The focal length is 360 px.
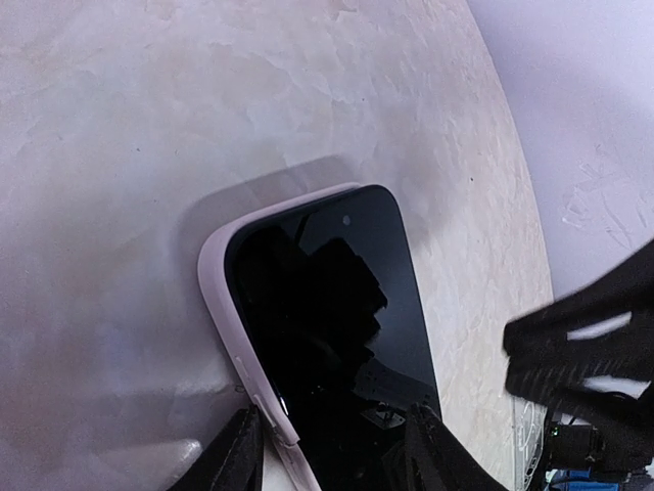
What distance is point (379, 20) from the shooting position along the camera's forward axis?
0.185 meters

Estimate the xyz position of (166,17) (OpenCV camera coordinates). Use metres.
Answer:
(-0.052, -0.072, 0.091)

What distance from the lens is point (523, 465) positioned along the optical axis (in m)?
0.299

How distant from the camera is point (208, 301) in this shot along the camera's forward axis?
0.090 metres

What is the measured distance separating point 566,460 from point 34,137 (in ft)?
1.758

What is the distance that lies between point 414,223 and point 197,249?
0.374 ft

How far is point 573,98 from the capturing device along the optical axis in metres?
0.389

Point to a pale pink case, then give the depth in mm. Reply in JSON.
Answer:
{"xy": [217, 308], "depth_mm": 89}

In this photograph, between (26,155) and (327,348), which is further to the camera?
(327,348)

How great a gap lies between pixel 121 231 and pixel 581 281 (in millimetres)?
606

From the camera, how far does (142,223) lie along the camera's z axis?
8.4 cm

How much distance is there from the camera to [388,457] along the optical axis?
131mm

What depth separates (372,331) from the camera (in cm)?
13.6

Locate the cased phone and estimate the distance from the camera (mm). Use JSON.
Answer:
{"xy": [327, 339], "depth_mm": 117}

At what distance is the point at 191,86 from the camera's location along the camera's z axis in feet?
0.318

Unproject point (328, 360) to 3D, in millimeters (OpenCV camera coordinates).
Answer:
(0, 38, 115)

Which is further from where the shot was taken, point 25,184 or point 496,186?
point 496,186

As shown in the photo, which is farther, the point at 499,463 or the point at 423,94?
the point at 499,463

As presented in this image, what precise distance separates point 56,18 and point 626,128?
1.871 ft
